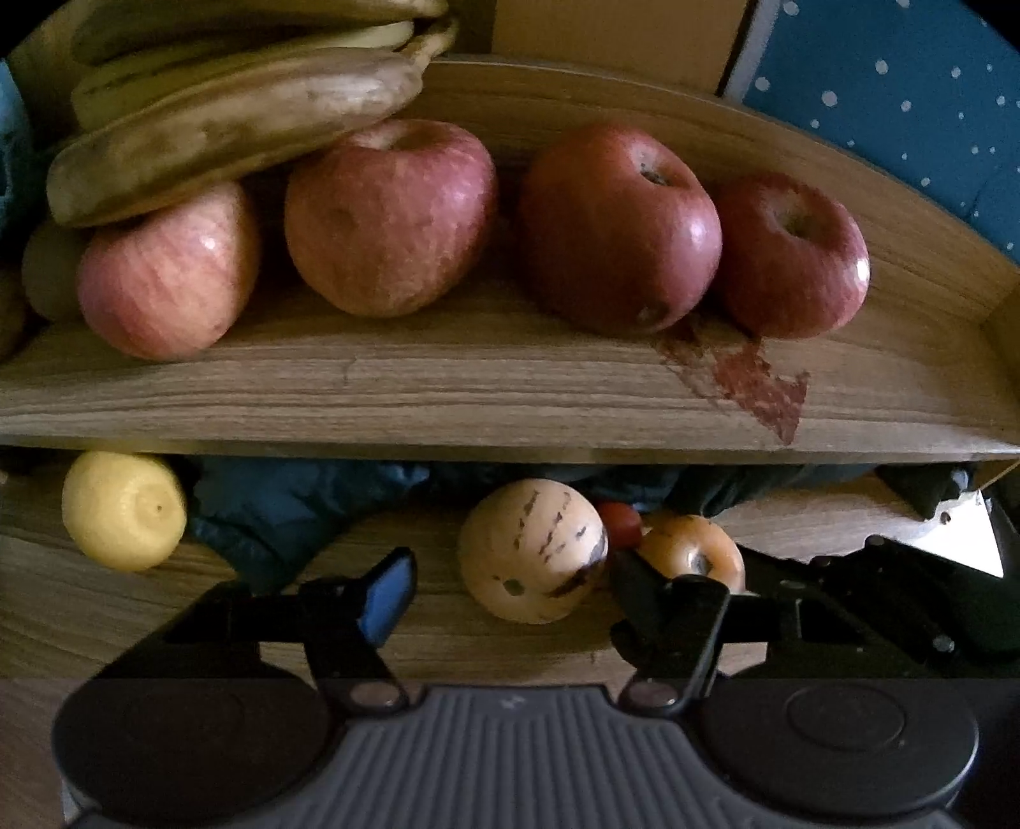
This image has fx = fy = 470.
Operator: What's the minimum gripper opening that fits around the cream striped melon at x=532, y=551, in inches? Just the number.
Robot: 2.1
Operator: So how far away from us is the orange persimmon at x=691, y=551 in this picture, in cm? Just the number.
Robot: 15.8
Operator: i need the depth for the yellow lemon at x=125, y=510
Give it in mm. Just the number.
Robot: 128
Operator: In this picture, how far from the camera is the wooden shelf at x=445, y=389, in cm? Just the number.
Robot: 14.2
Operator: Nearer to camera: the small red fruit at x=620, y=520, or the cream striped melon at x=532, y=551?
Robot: cream striped melon
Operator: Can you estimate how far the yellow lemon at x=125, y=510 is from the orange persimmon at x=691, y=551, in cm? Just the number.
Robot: 20.8
